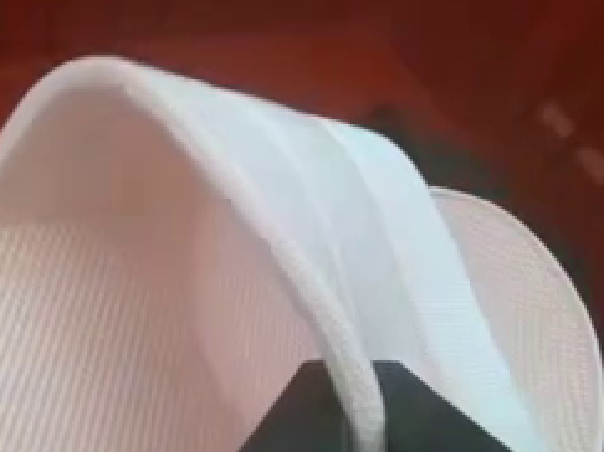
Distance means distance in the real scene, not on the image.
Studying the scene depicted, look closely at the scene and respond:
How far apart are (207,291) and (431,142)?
261 mm

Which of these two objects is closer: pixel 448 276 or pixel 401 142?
pixel 448 276

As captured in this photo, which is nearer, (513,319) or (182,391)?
(182,391)

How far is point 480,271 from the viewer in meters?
0.196

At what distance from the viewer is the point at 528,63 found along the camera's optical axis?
1.518 ft

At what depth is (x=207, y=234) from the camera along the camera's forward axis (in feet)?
0.490

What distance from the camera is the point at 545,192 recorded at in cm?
46.9

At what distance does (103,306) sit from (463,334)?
0.067m

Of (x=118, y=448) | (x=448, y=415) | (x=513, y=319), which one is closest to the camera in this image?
(x=448, y=415)

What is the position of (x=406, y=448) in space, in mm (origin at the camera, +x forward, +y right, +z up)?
(80, 10, -22)

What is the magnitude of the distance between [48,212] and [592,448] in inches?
5.00

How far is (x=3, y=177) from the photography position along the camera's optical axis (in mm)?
144

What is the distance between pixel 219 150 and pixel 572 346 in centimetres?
11.7

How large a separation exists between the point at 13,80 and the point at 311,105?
168 millimetres

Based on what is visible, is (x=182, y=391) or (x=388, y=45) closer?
(x=182, y=391)

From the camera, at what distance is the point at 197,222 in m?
0.150

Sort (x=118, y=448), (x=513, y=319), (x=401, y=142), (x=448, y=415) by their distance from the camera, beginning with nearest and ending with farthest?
1. (x=448, y=415)
2. (x=118, y=448)
3. (x=513, y=319)
4. (x=401, y=142)

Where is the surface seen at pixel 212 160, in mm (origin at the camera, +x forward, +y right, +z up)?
(111, -12, 9)

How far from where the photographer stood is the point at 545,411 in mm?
181

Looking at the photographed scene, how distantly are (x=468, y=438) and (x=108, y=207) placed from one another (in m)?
0.092

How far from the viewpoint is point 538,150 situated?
18.40 inches

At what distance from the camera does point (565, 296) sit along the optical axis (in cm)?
19.9

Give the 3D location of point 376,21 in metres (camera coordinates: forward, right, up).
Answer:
(0.532, 0.047, 0.131)
